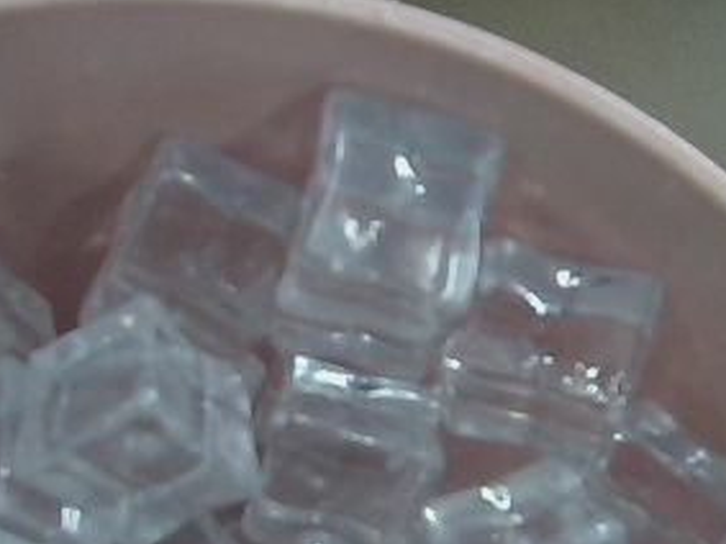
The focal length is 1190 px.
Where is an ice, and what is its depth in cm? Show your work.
Location: (383, 252)
Opposite edges: (355, 366), (422, 111)
Span in the image = sqrt((422 - 355)**2 + (366 - 111)**2) = 264 px
Real span ~ 3.4 cm
Distance from the camera = focal length * real span / span in the image = 1190 * 3.4 / 264 = 15.3 cm
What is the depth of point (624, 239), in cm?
14.8
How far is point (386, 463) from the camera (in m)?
0.157
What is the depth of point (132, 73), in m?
0.134
